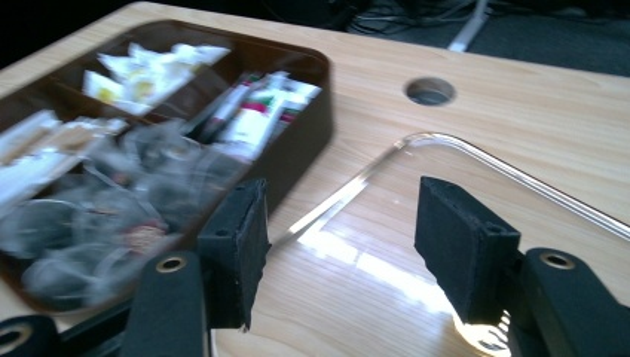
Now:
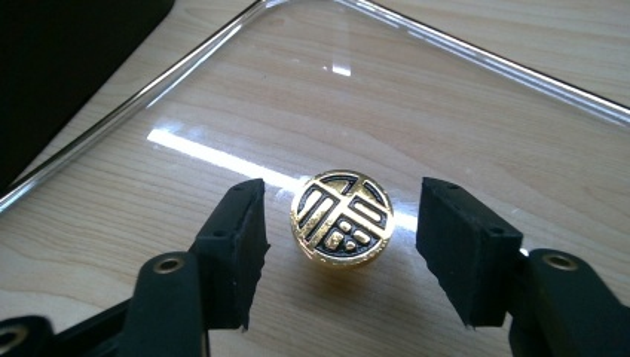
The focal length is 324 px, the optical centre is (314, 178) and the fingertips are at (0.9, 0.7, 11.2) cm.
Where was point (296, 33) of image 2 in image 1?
[426, 168]
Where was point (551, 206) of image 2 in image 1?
out of view
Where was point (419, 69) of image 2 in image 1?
[525, 209]
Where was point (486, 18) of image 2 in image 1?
[576, 171]
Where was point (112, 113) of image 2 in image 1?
[302, 216]
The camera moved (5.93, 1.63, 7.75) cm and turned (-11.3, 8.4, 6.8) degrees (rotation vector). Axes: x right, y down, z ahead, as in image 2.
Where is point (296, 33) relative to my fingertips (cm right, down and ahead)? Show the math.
In image 1: (426, 168)
Lens distortion: small
Corrected for the turn = (426, 168) rotated by (11.3, -8.4, -6.8) degrees = (372, 94)
Disparity in x = 372 - 296 = 76 px
Pixels from centre = 372 - 314 = 58 px
Depth = (focal length · move right - pixels from centre · move ahead) / disparity = (324 · 5.93 - 58 · 7.75) / 76 = (1921.32 - 449.5) / 76 = 1471.82 / 76 = 19.4 cm
Right of the camera = (x - centre x) · depth / focal length = (296 - 314) · 19.4 / 324 = -1.1 cm
Down from the camera = (y - centre y) · depth / focal length = (33 - 178) · 19.4 / 324 = -8.7 cm
Offset = (right, down, depth) - fingertips = (-1.1, -8.7, 19.4) - (0.9, 0.7, 11.2) = (-2.0, -9.4, 8.2) cm
Is that point where the fingertips would close? no
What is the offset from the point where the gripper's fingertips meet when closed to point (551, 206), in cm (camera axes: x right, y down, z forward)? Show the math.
In image 1: out of view, so can't triangulate
Depth ≈ 13.1 cm
Right of the camera = (x - centre x) · depth / focal length = (551 - 314) · 13.1 / 324 = 9.6 cm
Down from the camera = (y - centre y) · depth / focal length = (206 - 178) · 13.1 / 324 = 1.1 cm
Offset = (right, down, depth) - fingertips = (9.6, 1.1, 13.1) - (0.9, 0.7, 11.2) = (8.7, 0.4, 1.9) cm
Is that point where the fingertips would close? no
